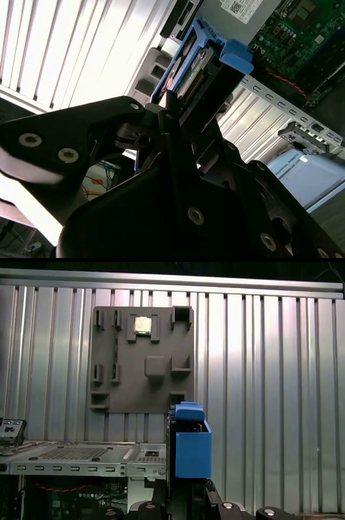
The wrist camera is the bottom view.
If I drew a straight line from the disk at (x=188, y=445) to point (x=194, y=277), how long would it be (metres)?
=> roughly 0.454 m
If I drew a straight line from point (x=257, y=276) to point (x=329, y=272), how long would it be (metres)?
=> roughly 0.447 m
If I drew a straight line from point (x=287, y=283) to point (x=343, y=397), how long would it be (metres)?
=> roughly 0.270 m
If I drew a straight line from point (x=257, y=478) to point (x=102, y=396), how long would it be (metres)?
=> roughly 0.348 m
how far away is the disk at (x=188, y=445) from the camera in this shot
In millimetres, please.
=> roughly 125 mm
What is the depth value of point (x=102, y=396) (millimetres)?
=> roughly 433 mm
